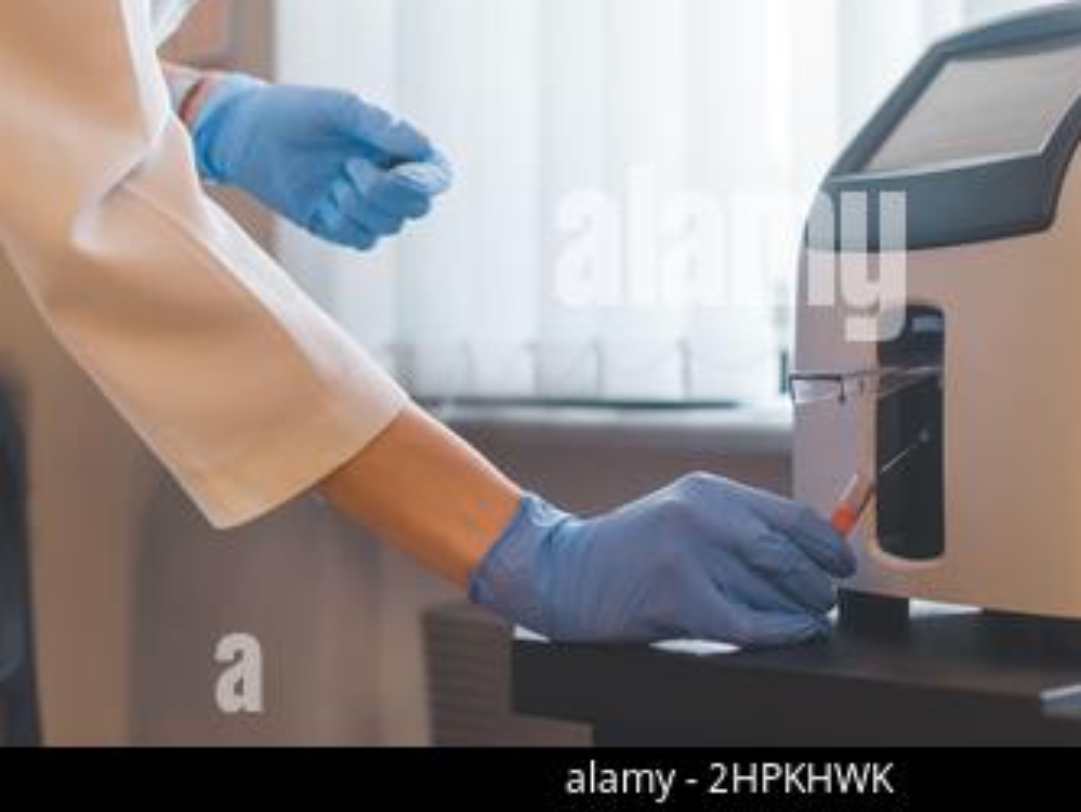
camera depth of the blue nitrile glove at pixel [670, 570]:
145 cm.
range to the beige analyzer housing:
140 cm.
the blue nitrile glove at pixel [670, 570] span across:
8 cm.
